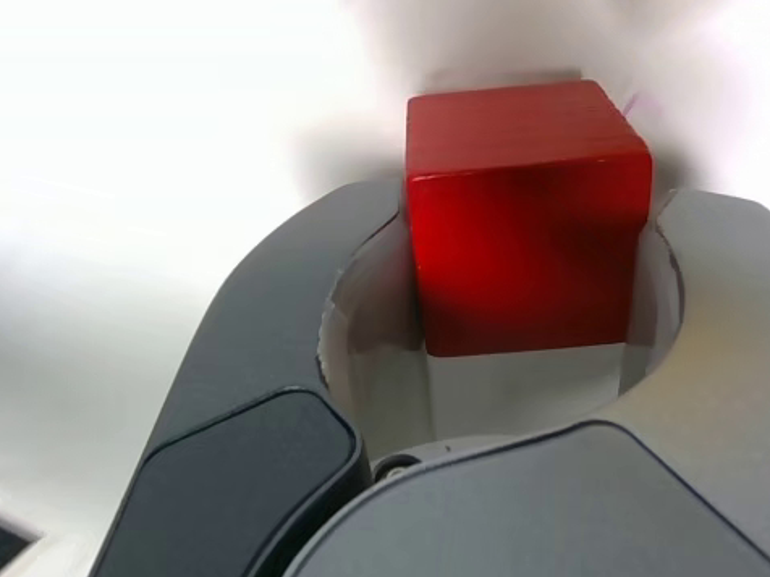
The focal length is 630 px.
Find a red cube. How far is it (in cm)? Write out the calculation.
Position in the image: (528, 176)
Endpoints: (411, 228), (648, 207)
Size in pixels = √((648 − 411)² + (228 − 207)²) = 238 px
Actual size ≈ 3.9 cm
Distance from the camera = focal length × actual size ÷ size in pixels = 630 × 3.9 ÷ 238 = 10.3 cm
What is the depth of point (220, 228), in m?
0.172
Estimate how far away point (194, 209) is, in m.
0.170
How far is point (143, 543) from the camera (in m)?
0.061
